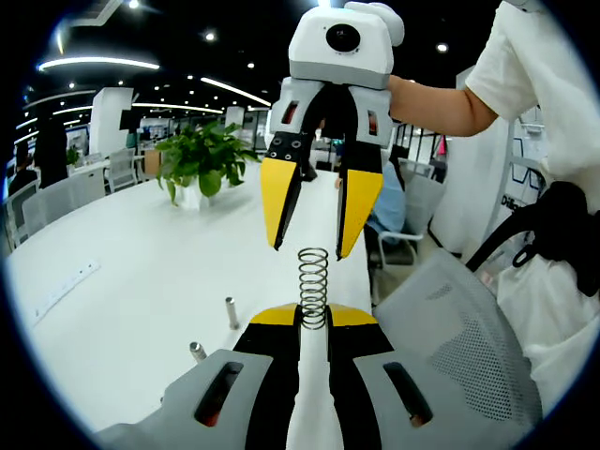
Operator: Guess how far the short metal pin located at (230, 311) is from the lens. No need to be exact.
Robot: 0.23 m
Operator: Guess how far the point at (219, 135) is from the lens. No need to be exact.
Robot: 0.54 m
Operator: Guess how far the point at (215, 313) is from the lens. No need to be exact.
Robot: 0.26 m
Operator: Guess how far the point at (458, 186) is from the lens. No need to be exact.
Robot: 2.01 m
Operator: Guess how far the point at (306, 232) is from the lens. No need to be exact.
Robot: 0.56 m
